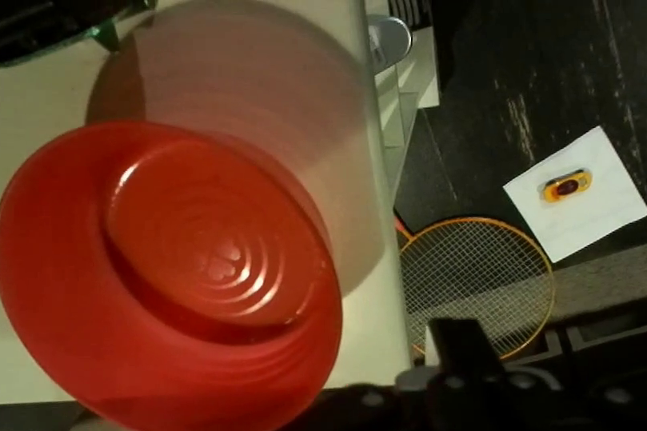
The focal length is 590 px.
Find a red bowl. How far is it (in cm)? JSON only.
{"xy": [166, 282], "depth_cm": 24.6}
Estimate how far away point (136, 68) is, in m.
0.208
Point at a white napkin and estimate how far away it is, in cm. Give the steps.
Pixel: (575, 221)
Opposite edges: (551, 155), (602, 238)
Size in the image = √((602 - 551)² + (238 - 155)²) = 97 px
Real size ≈ 16.4 cm
Depth = focal length · real size / size in the image = 590 · 16.4 / 97 = 99.8 cm
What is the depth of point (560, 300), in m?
1.491
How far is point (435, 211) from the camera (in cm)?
98.1
